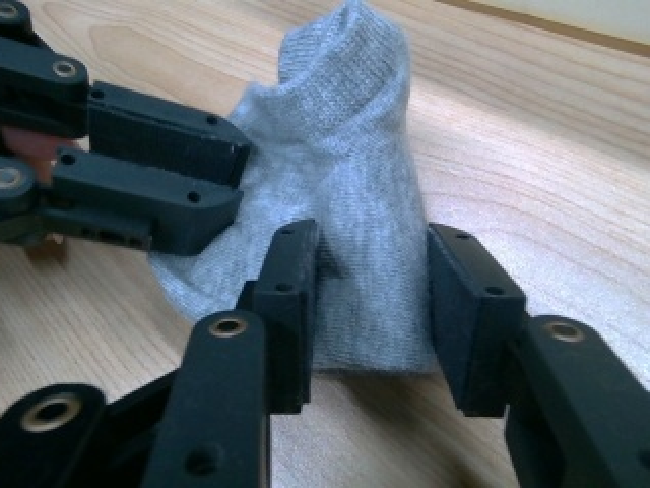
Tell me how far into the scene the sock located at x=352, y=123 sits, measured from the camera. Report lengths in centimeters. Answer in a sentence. From the lens, the sock located at x=352, y=123 is about 9.1 cm away.
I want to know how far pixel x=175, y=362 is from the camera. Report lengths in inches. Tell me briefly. Pixel x=175, y=362 is at a depth of 4.7 in.
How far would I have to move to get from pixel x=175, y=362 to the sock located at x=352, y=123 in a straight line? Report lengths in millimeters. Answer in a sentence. Measured in 3D, the distance from pixel x=175, y=362 to the sock located at x=352, y=123 is 79 mm.
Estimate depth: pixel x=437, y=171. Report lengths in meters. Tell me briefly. From the lens, pixel x=437, y=171 is about 0.131 m away.
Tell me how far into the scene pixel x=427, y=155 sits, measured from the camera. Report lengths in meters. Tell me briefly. Pixel x=427, y=155 appears at a camera distance of 0.135 m.
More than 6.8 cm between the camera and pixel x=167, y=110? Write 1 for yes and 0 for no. 1
